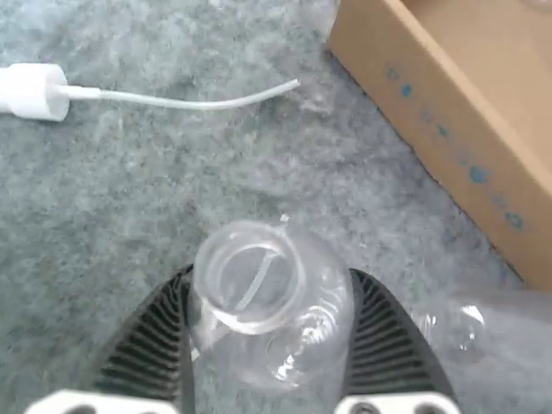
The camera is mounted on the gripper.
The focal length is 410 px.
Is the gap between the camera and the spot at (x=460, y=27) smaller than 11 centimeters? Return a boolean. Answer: false
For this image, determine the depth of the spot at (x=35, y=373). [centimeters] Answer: 17.3
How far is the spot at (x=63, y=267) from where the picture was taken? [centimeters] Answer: 18.2
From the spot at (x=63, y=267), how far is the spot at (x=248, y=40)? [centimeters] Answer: 13.9
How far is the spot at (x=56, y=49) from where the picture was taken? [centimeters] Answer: 20.3
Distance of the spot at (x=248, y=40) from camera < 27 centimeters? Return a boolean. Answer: true
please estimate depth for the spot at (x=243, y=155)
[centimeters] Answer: 19.5
